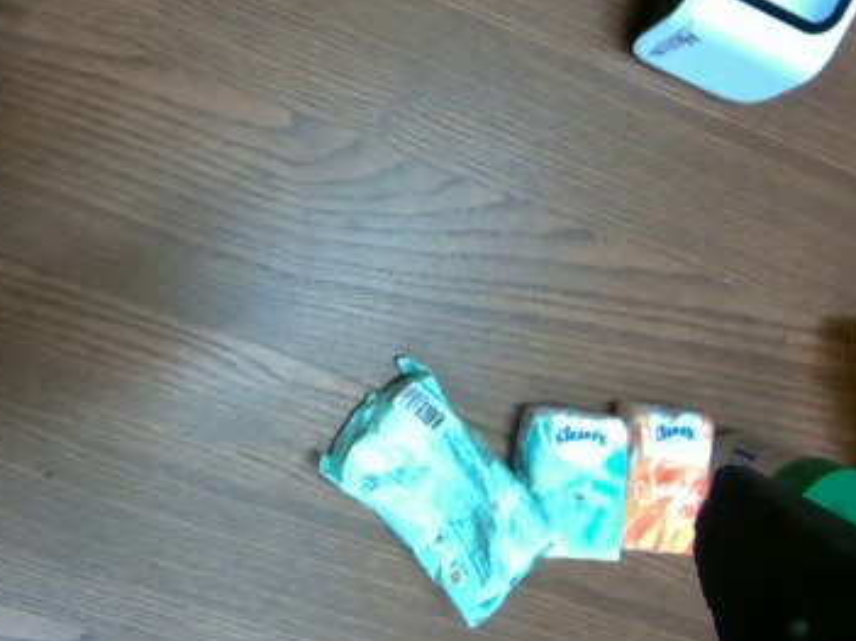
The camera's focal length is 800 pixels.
Is this statement true or false: the green lid is not to the left of the barcode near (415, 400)?
True
Would you need to subtract from the green lid's x-coordinate to reach the centre's x?
Yes
If the snack bag near (669, 435) were pushed a little toward the left edge of the frame, would it get farther from the centre?
No
